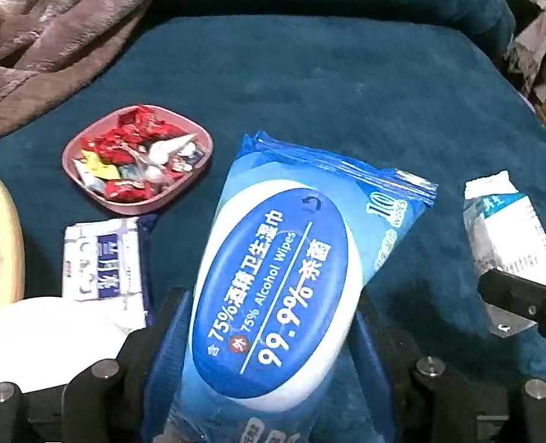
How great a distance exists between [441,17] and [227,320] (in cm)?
87.0

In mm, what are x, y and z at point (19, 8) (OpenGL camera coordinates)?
(-389, 319, -400)

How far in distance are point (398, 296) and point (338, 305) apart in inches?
9.40

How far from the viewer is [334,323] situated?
100 mm

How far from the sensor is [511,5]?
1.18m

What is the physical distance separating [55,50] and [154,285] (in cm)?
36.5

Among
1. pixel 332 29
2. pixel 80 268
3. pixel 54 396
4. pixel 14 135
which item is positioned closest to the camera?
pixel 54 396

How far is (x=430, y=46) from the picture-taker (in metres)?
0.64

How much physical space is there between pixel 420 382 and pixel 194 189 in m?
0.32

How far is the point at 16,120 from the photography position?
38.3 centimetres

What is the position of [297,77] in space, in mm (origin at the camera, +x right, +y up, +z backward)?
(36, 206, -503)

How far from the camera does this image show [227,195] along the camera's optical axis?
0.12 metres

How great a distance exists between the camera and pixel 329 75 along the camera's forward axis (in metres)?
0.52

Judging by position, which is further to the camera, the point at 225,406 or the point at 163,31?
the point at 163,31

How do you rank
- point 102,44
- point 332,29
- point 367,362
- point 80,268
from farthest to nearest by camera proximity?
1. point 332,29
2. point 102,44
3. point 80,268
4. point 367,362

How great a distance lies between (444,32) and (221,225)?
83.2cm

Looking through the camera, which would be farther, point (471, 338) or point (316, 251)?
point (471, 338)

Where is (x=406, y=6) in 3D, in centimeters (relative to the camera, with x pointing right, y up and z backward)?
(28.6, 45.4, -66.0)

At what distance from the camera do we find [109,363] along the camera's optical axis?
3.04 inches

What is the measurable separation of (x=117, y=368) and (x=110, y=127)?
0.36 meters

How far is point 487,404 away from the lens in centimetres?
6.6

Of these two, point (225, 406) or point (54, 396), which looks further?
point (225, 406)

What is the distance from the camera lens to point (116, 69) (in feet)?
1.56
